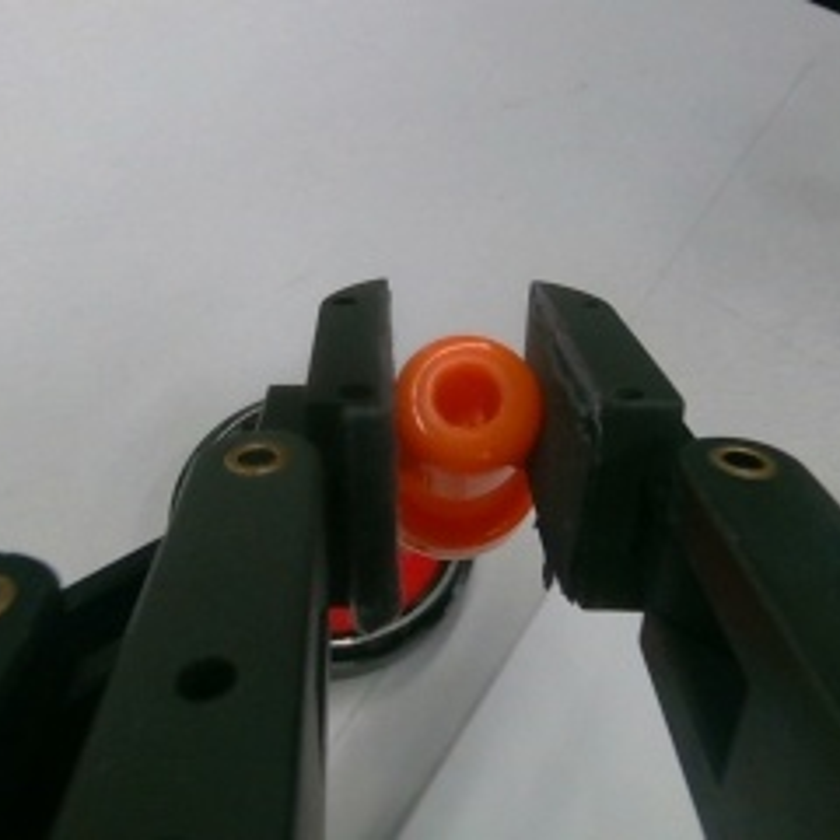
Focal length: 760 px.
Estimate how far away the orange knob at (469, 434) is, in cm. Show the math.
True size ≈ 2.9 cm
Opposite edges: (469, 337), (469, 554)
Apparent size = 554 − 337 = 217 px
Depth = focal length × true size / apparent size = 760 × 2.9 / 217 = 10.2 cm
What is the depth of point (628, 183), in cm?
27.8
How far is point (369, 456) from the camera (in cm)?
7.8
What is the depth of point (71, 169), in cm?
23.9
